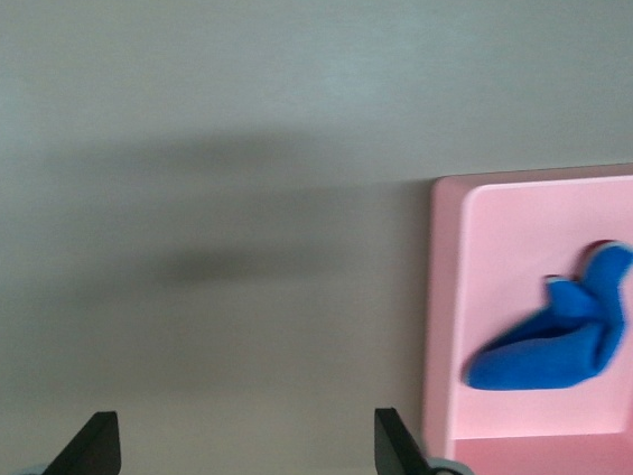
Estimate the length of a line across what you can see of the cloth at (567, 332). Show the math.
Physical size: about 8.3 cm
Edge pixels: (541, 308), (605, 367)
Apparent size = sqrt((605 - 541)^2 + (367 - 308)^2) = 87 px
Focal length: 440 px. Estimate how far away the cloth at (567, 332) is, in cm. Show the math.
Depth = focal length * physical size / apparent size = 440 * 8.3 / 87 = 42.0 cm
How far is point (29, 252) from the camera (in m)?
0.436
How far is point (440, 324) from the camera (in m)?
0.394
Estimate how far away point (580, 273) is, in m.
0.429
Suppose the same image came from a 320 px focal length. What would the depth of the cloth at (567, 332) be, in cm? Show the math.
Depth = focal length * physical size / apparent size = 320 * 8.3 / 87 = 30.5 cm
